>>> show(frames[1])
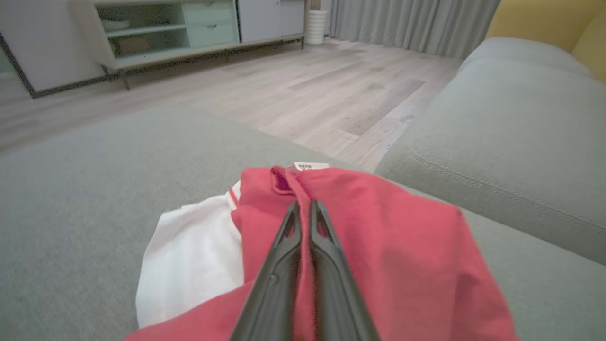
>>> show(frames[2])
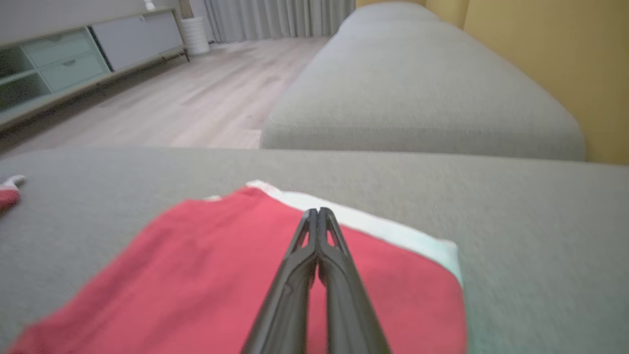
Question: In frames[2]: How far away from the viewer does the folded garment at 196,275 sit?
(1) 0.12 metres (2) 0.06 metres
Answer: (1) 0.12 metres

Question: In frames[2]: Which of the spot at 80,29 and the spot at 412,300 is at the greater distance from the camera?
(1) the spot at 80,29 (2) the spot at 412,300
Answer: (1) the spot at 80,29

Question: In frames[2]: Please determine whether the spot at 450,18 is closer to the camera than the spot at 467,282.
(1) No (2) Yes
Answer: (1) No

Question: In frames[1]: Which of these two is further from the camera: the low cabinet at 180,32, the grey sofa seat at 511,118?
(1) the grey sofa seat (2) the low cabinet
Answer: (2) the low cabinet

